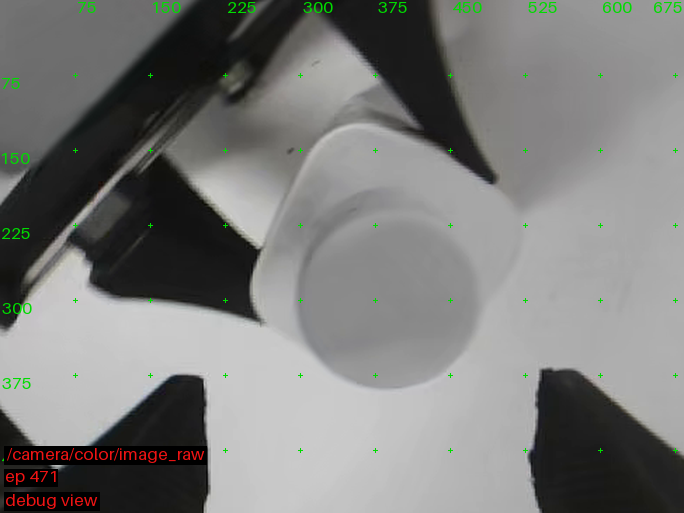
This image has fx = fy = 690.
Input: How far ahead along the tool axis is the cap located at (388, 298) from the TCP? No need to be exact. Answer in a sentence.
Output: Along the gripper's pointing direction, the cap located at (388, 298) lies ahead of the fingertips by 3 centimetres.
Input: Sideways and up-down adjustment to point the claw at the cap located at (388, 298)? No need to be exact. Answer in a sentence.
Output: Centering the claw on the cap located at (388, 298) means moving it 0 centimetres right and 1 centimetre up.
